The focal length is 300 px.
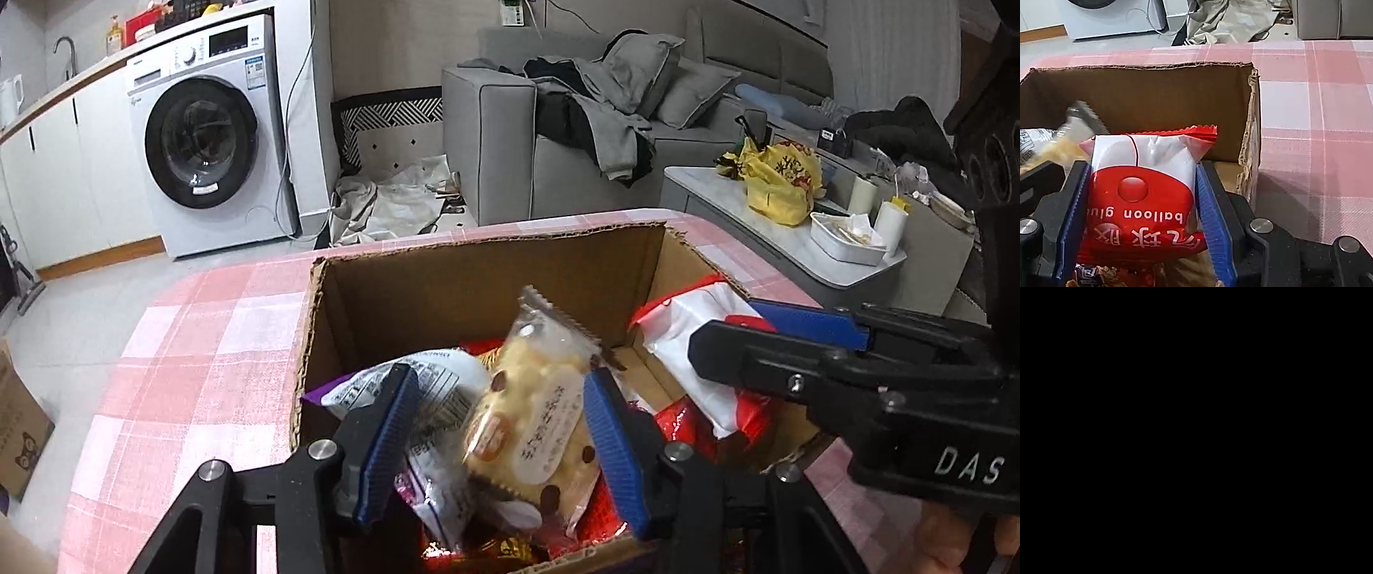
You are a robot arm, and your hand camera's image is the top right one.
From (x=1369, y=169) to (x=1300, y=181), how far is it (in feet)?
0.245

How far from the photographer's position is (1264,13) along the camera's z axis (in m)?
1.642

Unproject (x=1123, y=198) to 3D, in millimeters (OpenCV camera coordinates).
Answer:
(-25, 20, 102)

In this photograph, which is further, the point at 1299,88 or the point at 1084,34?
the point at 1084,34

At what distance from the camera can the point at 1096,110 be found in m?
0.269

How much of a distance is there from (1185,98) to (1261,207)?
0.116 m

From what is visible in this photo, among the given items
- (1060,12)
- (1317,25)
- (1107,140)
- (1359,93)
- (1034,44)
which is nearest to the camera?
(1107,140)

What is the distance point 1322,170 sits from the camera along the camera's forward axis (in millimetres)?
274

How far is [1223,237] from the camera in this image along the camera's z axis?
8.0cm

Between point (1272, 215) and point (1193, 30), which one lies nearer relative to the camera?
point (1272, 215)

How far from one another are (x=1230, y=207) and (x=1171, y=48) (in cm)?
43.2

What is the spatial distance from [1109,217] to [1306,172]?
8.78 inches

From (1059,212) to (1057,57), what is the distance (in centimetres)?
56.5

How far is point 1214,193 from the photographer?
0.316 ft

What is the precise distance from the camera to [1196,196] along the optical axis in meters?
0.111

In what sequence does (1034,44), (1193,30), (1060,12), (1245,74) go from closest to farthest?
(1245,74) → (1193,30) → (1060,12) → (1034,44)

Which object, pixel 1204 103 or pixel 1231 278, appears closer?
pixel 1231 278

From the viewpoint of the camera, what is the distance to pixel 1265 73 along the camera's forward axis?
0.395m

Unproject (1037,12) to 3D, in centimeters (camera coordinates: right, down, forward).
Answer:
(-127.6, -104.5, 201.8)

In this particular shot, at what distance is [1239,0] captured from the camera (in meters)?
1.831

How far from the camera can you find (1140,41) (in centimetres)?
173.9

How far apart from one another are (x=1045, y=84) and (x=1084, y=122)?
9.1 cm

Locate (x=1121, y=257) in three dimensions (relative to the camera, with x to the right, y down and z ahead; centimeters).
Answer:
(-2.5, 4.3, 10.3)
